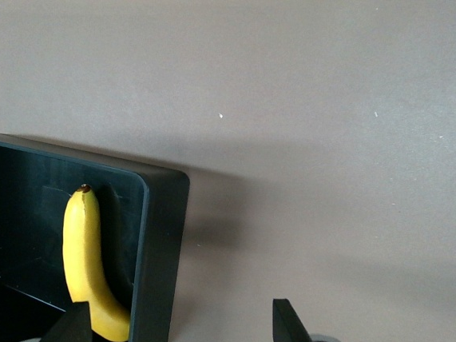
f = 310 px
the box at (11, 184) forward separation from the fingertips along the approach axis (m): 0.264
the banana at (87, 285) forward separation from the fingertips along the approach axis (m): 0.175
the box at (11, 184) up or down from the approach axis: up
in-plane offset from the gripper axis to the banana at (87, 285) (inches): left by 4.6; down by 2.5
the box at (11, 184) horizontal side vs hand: left
